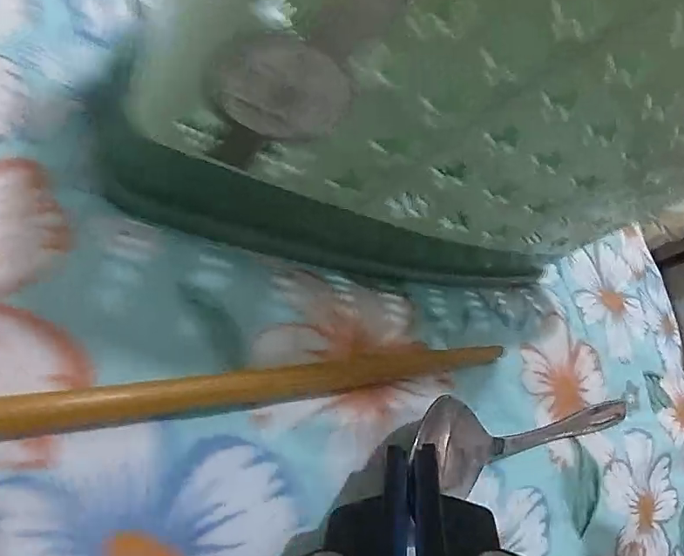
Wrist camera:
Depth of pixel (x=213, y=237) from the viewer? 12.6 cm
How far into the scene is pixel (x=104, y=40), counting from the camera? 12.9 cm
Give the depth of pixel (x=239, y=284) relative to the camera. 12.6 cm
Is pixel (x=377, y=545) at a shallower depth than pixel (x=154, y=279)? yep
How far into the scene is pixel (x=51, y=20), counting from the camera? 11.8 cm
